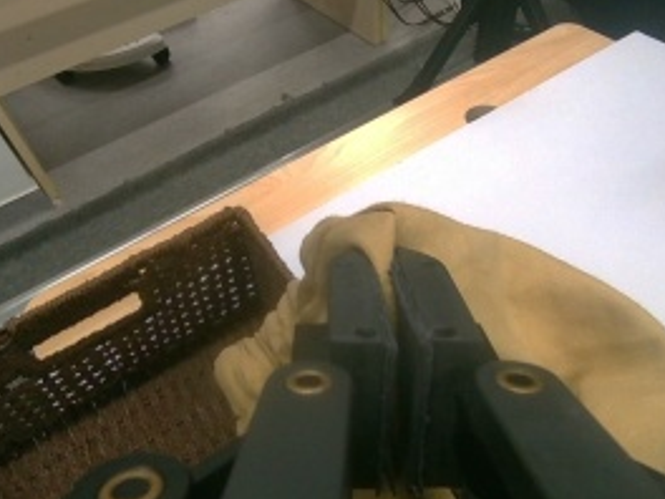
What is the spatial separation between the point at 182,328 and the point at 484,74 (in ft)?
1.676

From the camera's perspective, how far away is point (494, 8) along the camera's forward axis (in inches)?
63.91

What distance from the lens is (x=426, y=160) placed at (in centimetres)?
59.1

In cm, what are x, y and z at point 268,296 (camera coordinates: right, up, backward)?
(-5.0, -3.6, -42.5)

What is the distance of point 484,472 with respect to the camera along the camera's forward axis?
71mm

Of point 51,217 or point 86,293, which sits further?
point 51,217

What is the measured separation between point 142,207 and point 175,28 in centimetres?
90.9

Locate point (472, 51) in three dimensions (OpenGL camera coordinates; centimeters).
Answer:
(45.4, 64.3, -179.9)

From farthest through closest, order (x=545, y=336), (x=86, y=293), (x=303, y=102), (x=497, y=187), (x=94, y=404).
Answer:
1. (x=303, y=102)
2. (x=497, y=187)
3. (x=94, y=404)
4. (x=86, y=293)
5. (x=545, y=336)

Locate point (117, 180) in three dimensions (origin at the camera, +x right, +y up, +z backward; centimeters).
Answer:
(-60.2, 19.3, -151.9)

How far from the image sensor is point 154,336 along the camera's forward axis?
1.393ft

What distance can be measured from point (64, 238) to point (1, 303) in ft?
0.736

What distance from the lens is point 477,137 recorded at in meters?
0.609

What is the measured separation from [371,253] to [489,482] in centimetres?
5.4

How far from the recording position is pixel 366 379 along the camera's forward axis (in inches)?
3.11

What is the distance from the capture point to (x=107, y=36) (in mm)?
1360

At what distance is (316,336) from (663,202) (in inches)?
21.59

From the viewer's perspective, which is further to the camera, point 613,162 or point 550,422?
point 613,162

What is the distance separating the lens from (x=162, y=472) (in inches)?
2.36

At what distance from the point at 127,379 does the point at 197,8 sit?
128.2cm

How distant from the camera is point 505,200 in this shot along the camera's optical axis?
1.789 ft

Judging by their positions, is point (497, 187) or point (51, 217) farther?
point (51, 217)

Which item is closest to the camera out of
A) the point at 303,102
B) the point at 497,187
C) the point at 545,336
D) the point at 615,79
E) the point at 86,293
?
the point at 545,336
